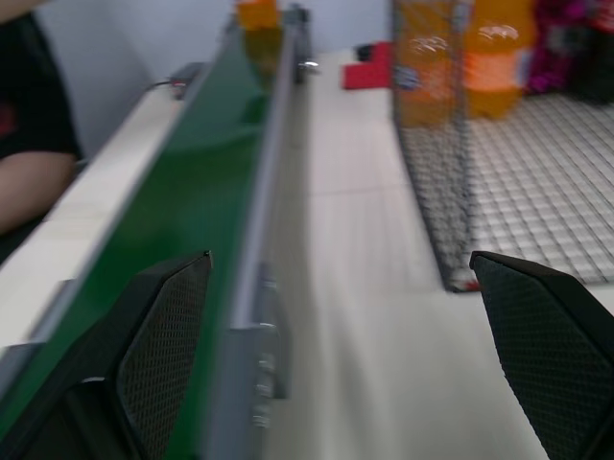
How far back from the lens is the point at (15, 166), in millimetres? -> roughly 491 millimetres
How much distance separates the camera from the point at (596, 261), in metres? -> roughly 0.240 metres
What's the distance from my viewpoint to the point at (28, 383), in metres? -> roughly 0.152 metres
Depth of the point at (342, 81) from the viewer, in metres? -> roughly 0.508 metres
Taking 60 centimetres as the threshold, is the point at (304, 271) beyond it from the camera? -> no
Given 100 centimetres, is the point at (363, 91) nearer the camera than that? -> yes
